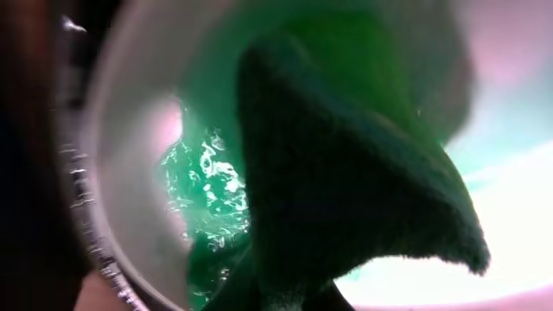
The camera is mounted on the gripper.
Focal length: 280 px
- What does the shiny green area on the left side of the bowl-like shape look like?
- It is glossy and wrinkled, with many small bright white glints.
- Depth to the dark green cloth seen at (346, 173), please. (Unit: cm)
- 6.9 centimeters
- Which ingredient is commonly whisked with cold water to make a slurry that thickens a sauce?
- Cornstarch
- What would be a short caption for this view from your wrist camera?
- Blurry close-up of green material in a pale container
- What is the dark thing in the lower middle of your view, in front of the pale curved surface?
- A dark green, fuzzy cloth-like item
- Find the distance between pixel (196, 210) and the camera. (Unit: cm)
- 10.9 centimeters
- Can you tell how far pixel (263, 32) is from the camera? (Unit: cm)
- 7.2 centimeters
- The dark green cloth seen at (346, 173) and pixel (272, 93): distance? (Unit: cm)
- 2.7 centimeters
